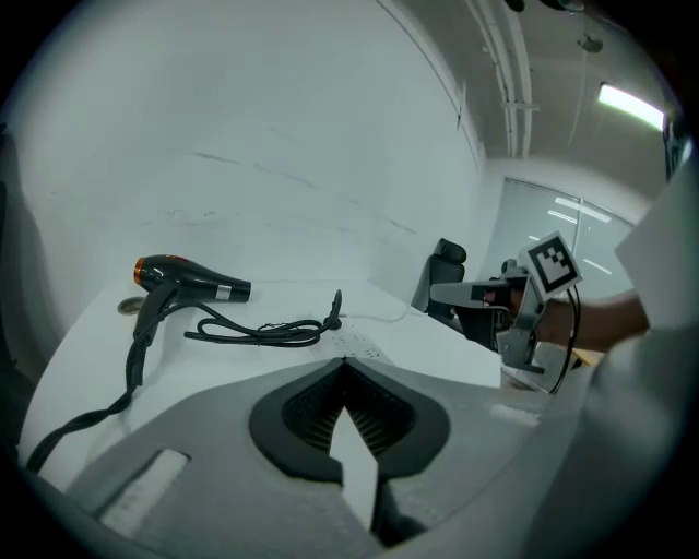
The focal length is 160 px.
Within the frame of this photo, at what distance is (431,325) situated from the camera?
49.1 centimetres

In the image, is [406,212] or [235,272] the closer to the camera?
[235,272]

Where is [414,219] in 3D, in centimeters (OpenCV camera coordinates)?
(37.5, -33.0, 86.9)

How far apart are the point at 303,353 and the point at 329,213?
0.433 m

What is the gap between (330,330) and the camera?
0.300 m

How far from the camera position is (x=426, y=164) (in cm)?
76.5

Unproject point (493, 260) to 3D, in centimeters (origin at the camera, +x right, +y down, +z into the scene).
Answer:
(189.5, -23.2, 174.7)

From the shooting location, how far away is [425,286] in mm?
1289

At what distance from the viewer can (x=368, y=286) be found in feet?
2.343

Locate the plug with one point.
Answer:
[336,307]

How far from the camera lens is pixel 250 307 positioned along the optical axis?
1.084 feet

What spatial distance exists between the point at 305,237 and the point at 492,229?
7.970ft

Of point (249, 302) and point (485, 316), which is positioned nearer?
point (485, 316)

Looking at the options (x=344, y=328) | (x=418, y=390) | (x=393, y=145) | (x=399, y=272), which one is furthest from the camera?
(x=399, y=272)

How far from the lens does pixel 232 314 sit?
0.286 metres

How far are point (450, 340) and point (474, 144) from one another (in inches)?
80.29

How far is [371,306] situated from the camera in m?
0.522

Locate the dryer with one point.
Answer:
(185,280)

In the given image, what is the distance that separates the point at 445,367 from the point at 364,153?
69.3 cm
